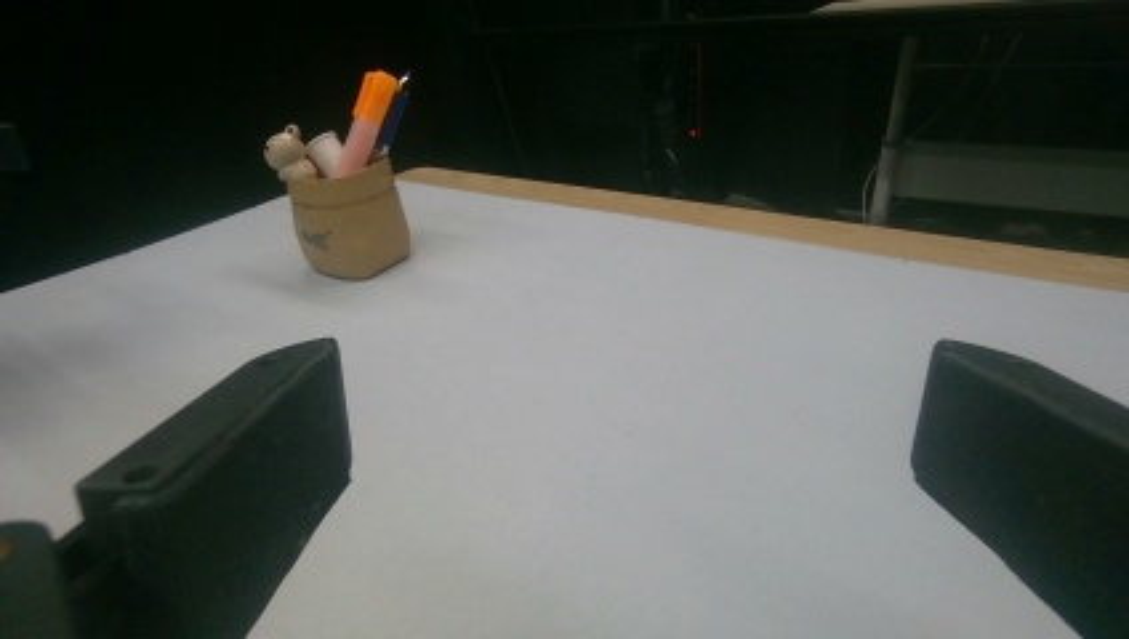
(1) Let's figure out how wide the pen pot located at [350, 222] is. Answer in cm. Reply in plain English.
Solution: Just about 7.9 centimeters.
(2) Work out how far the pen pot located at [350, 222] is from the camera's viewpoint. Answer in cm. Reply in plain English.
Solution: It's roughly 40.5 centimeters from the lens.
